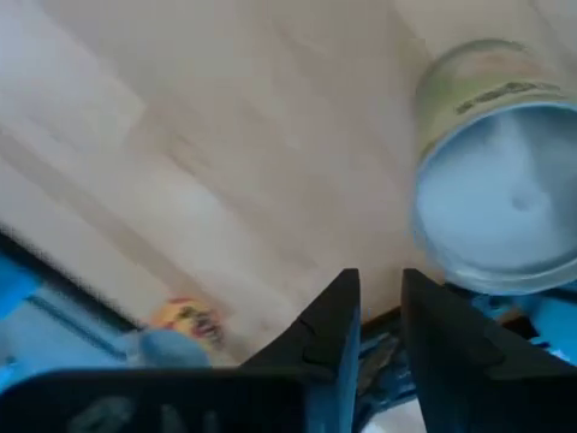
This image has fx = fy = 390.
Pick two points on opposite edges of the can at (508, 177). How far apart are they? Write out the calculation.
Physical span ≈ 6.3 cm
Edge pixels: (437, 263), (575, 99)
Span in the image = √((575 - 437)² + (263 - 99)²) = 214 px
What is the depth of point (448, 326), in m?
0.076
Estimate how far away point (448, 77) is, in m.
0.154
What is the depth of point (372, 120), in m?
0.212
